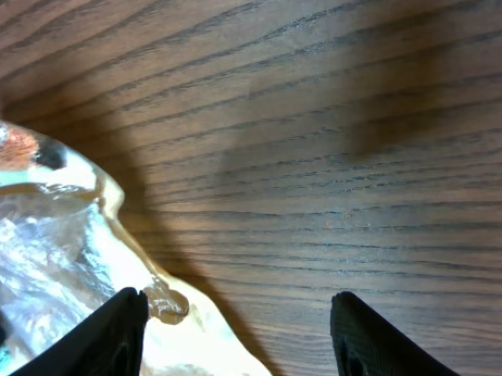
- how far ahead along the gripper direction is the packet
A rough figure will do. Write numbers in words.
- Two inches.
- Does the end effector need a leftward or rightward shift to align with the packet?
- Left.
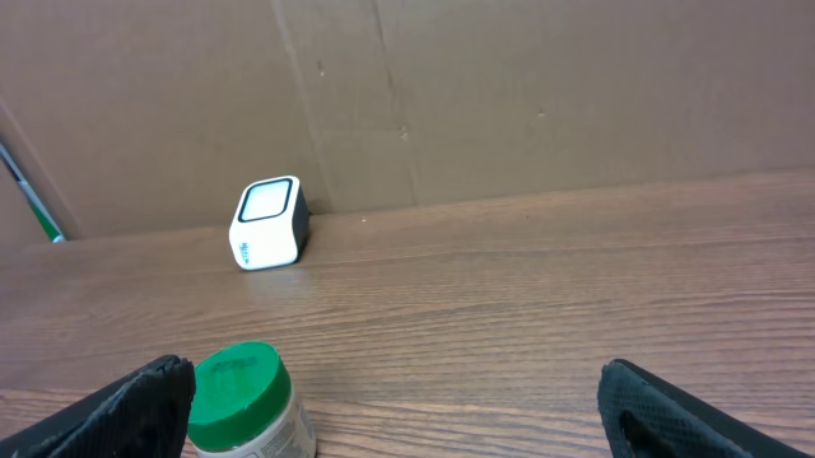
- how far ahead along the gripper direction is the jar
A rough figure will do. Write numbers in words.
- Four inches.
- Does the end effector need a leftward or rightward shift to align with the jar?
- Left.
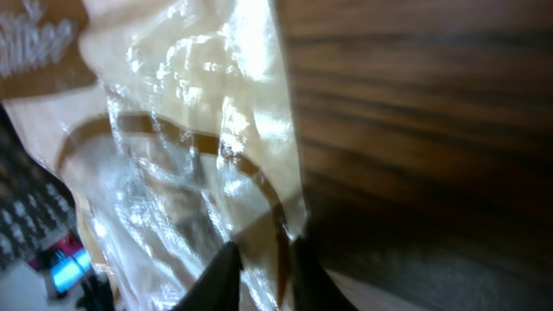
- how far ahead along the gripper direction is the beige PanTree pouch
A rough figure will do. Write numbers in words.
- One inch.
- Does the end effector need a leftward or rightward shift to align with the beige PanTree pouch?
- Left.
